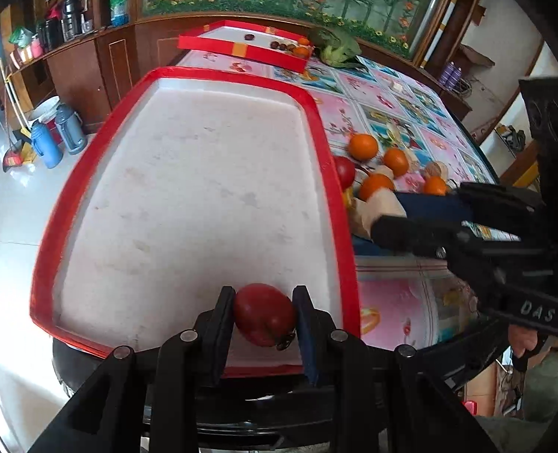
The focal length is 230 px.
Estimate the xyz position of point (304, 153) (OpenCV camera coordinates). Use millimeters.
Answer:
(27, -75, 228)

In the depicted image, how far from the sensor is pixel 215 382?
0.063 meters

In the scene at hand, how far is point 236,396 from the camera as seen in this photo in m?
0.105

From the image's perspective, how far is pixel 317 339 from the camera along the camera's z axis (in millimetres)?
78

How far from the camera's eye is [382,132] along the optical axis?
304 mm

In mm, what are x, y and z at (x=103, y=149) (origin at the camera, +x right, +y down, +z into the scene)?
(-151, -70, 148)

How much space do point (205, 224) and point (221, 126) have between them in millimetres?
116

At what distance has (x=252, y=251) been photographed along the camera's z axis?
156 millimetres

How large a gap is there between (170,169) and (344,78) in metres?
0.421

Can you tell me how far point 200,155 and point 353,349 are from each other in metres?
0.184

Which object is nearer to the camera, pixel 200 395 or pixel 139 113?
pixel 200 395

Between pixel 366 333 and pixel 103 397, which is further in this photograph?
pixel 366 333

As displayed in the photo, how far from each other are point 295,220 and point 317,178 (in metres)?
0.052

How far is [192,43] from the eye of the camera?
1.031 feet

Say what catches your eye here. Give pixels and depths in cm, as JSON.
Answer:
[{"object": "big red-rimmed tray", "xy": [323, 146], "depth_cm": 20.6}, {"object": "red tomato", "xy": [263, 314], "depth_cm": 9.6}]

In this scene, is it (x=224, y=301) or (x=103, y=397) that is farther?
(x=224, y=301)

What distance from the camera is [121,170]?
0.156 metres

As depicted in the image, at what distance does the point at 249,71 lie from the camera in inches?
12.57
